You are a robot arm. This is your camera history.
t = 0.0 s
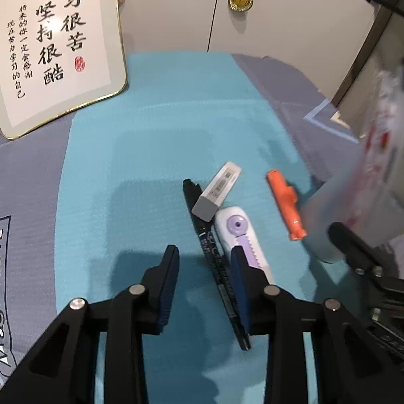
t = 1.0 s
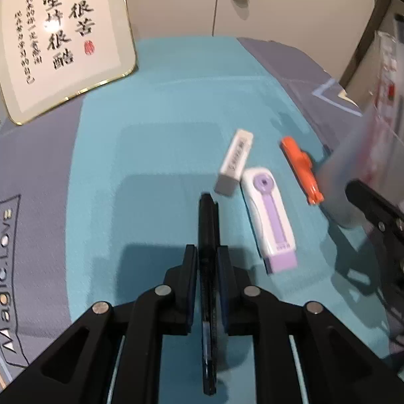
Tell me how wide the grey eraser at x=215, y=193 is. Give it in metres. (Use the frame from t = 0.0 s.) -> 0.017
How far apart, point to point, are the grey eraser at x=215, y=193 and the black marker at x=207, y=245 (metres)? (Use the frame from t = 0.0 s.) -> 0.039
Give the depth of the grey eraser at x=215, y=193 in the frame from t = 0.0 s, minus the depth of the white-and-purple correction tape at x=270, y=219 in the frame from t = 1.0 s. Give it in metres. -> 0.021
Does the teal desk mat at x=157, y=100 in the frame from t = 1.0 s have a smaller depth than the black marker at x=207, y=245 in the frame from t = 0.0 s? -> No
